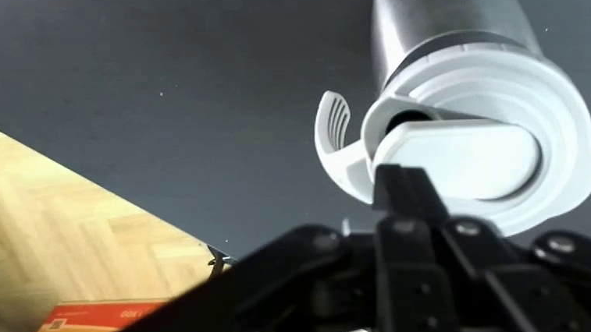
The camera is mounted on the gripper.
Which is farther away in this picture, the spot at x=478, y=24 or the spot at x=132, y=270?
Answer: The spot at x=132, y=270 sits farther back.
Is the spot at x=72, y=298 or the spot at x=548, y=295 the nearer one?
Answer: The spot at x=548, y=295 is nearer.
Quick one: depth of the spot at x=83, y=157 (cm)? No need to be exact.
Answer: Roughly 56 cm.
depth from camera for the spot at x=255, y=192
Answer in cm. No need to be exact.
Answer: The depth is 55 cm.
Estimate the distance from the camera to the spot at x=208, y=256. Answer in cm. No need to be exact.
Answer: 160 cm, roughly.
